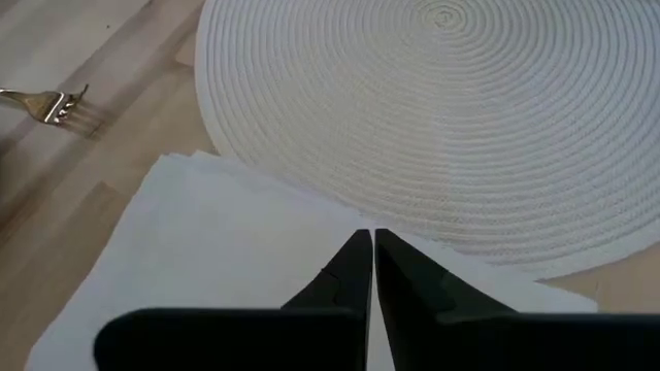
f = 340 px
**Question:** Let me know the depth of the point at [114, 81]. Reply in plain English.
**Answer:** From where the picture was taken, the point at [114, 81] is about 25.0 cm away.

**Question:** Does the white napkin at [228, 247] appear deeper in the image than the point at [176, 100]?
**Answer:** nope

**Question:** From the camera, how far is the point at [594, 261]? Reply in plain English.
**Answer:** Relative to the camera, the point at [594, 261] sits at a depth of 17.5 cm.

**Question:** Between the point at [505, 145] and the point at [587, 284], which is further from where the shot was taken? Reply in plain English.
**Answer:** Of the two, the point at [587, 284] and the point at [505, 145], the farther is the point at [505, 145].

**Question:** Estimate the distance from the camera to the point at [301, 47]. Reply in plain English.
**Answer:** From the lens, the point at [301, 47] is about 24.5 cm away.

**Question:** Find the distance between the point at [162, 227] and the camera. Reply in plain English.
**Answer:** The z-distance from the camera to the point at [162, 227] is 19.8 cm.

